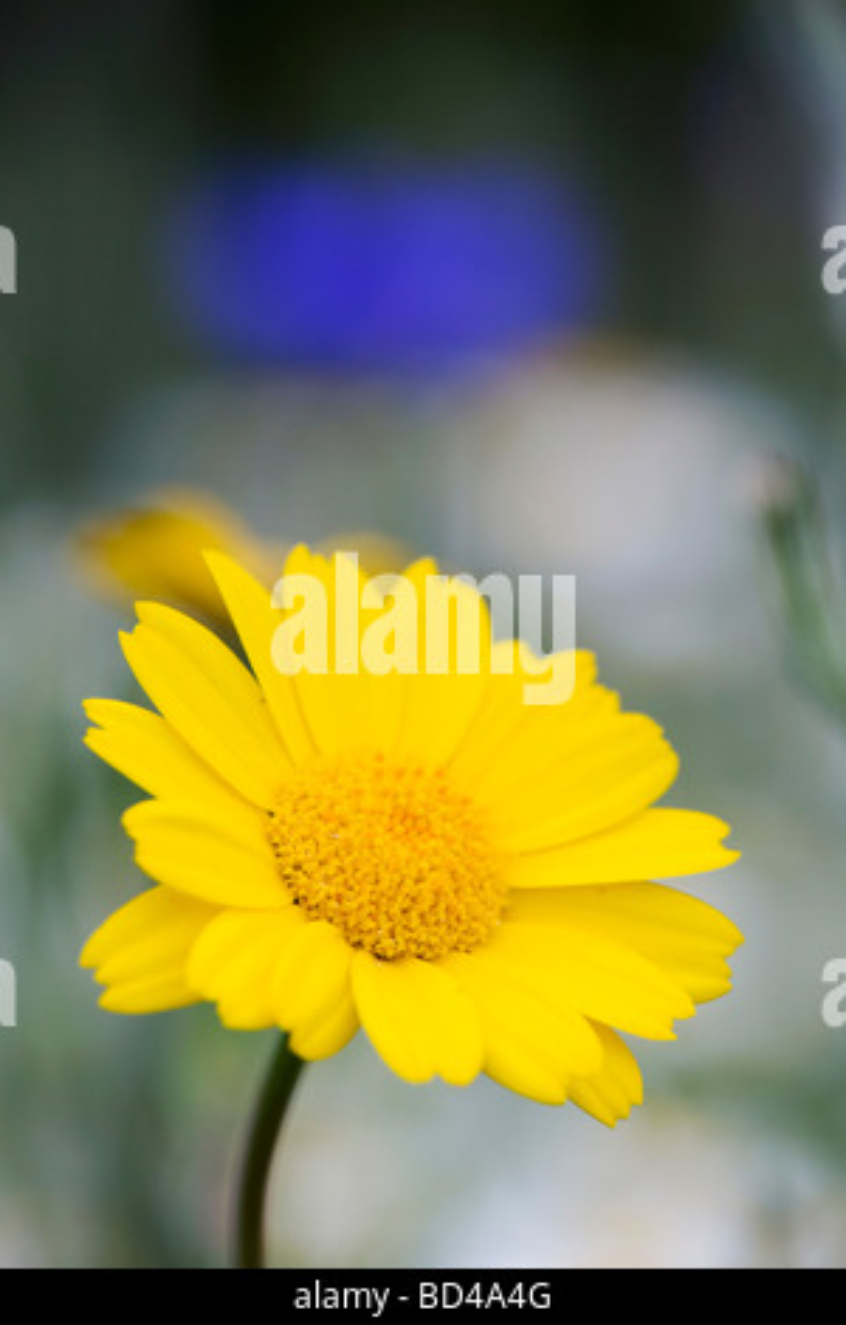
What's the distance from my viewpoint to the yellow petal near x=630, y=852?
Around 6.0 inches.
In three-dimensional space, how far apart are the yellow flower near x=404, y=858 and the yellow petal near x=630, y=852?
Around 0.6 inches.
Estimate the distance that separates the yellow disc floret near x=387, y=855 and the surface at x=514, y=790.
Around 0.4 inches.
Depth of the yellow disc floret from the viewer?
Around 6.0 inches.
